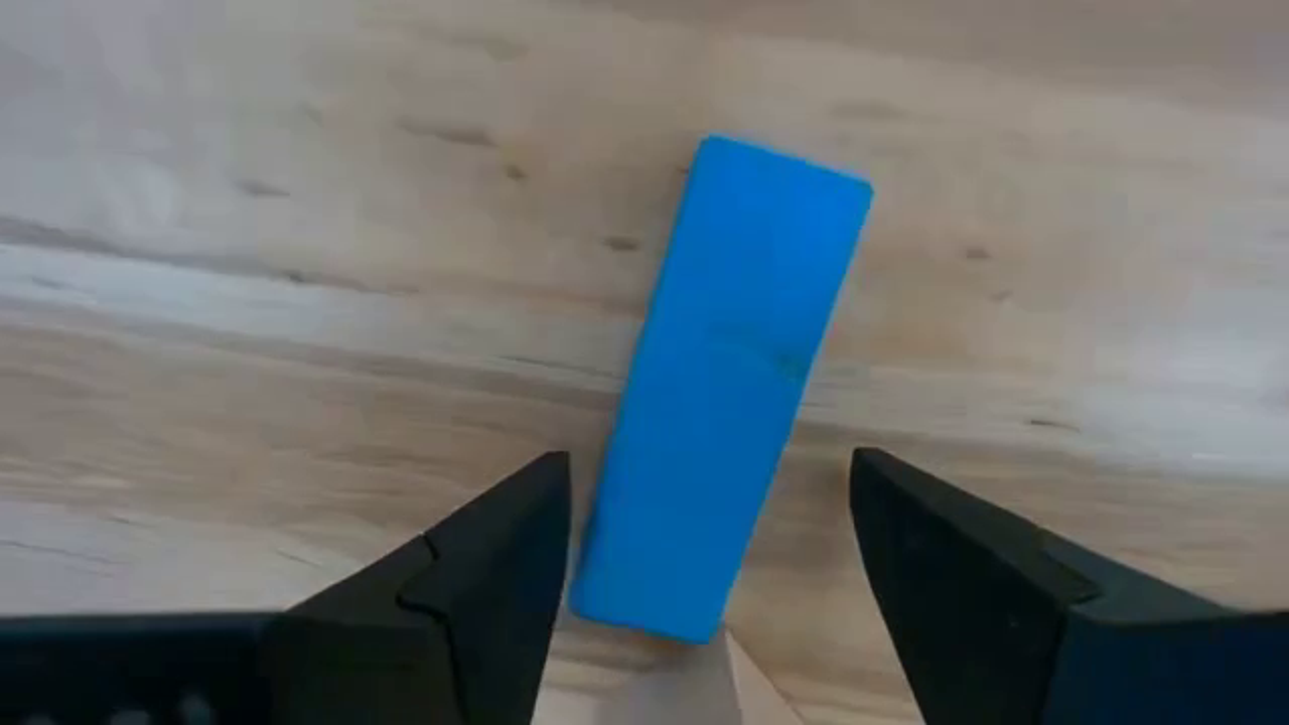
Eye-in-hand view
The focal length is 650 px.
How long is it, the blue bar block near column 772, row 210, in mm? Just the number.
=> 75
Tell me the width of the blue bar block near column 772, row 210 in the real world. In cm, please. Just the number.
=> 2.5
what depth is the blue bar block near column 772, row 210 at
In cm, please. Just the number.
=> 9.1
